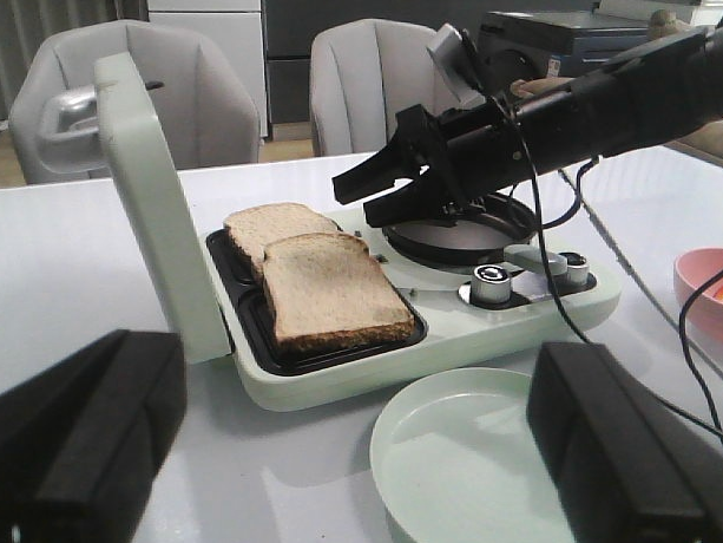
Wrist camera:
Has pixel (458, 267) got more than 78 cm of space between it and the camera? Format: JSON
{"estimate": false}
